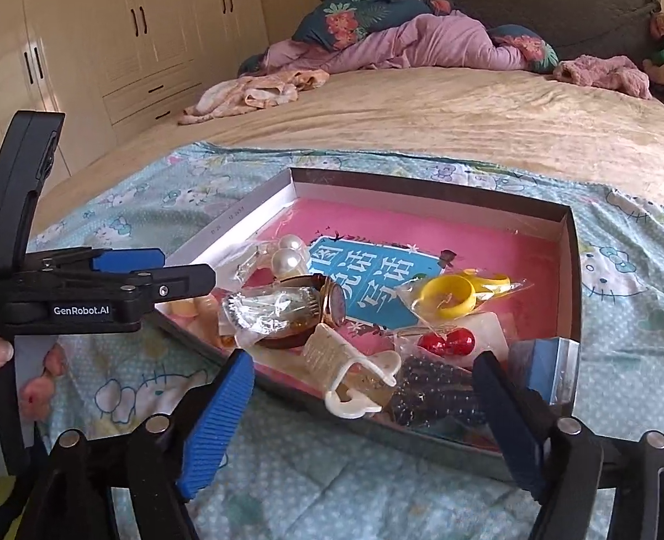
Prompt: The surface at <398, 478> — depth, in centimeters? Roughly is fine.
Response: About 15 cm

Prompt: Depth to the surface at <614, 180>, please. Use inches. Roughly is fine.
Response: About 13 in

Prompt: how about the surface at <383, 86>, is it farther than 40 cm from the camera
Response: Yep

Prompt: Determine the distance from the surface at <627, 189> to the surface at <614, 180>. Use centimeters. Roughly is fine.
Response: About 3 cm

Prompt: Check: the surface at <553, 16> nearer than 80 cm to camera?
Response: Nope

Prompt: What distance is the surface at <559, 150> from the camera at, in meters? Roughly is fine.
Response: About 0.42 m

